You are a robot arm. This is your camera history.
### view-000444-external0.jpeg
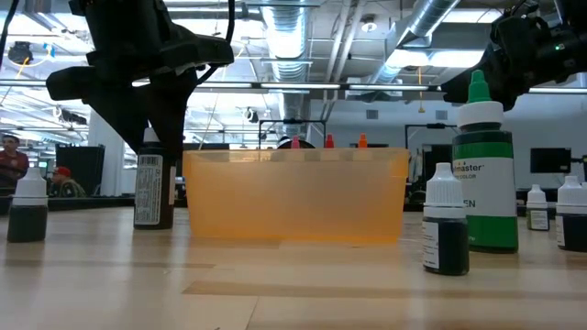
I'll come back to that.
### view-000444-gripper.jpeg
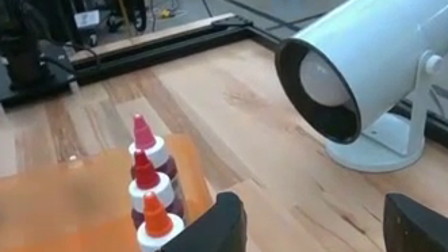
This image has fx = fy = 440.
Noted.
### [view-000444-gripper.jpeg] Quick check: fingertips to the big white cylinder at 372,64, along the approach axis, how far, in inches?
about 10 inches

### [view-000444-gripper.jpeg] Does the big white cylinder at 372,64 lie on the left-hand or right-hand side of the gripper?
right

